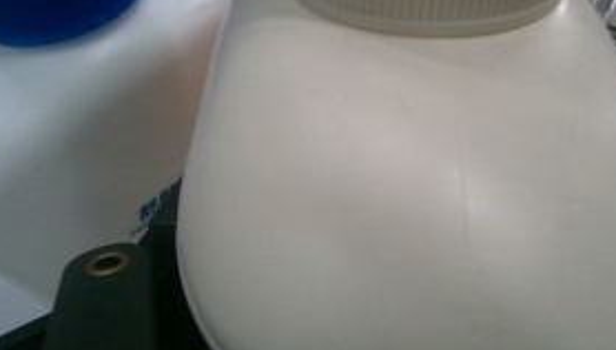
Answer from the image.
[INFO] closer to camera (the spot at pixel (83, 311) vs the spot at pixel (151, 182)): the spot at pixel (83, 311)
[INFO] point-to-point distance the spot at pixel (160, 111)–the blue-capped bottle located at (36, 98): 2.6 centimetres
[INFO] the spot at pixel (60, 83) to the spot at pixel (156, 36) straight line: 2.2 centimetres
